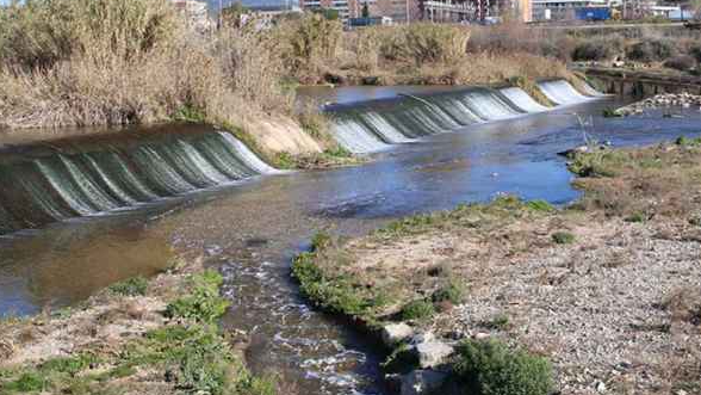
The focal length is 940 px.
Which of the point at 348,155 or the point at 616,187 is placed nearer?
the point at 616,187

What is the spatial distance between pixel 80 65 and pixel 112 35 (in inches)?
55.5

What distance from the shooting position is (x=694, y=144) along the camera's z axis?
989 inches

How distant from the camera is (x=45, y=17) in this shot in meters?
24.5

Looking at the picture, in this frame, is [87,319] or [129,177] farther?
[129,177]

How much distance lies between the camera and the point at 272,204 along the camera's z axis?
17996 mm

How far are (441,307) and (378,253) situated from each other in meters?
3.05

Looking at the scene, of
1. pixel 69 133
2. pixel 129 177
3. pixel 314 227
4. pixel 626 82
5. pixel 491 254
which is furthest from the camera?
pixel 626 82

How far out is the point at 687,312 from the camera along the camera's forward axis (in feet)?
32.3

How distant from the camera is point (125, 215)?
17158mm

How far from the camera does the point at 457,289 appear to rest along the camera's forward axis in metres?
11.1

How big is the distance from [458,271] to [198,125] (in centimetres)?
1192

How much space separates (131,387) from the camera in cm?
849

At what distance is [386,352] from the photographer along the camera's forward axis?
9.96 meters

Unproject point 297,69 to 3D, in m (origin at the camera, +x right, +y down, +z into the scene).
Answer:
(-2.45, -5.92, 43.47)

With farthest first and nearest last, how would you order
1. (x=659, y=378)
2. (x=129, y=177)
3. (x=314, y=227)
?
(x=129, y=177), (x=314, y=227), (x=659, y=378)

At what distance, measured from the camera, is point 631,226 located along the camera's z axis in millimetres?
14646

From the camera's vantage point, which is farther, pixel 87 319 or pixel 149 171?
pixel 149 171

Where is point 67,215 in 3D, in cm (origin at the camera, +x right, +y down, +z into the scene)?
(-496, 30, 1686)

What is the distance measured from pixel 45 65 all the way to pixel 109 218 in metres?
9.47

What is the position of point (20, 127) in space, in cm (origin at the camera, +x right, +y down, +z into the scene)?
(-793, -171, 2313)

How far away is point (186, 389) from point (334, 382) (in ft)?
5.10

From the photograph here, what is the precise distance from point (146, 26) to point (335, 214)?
1046cm
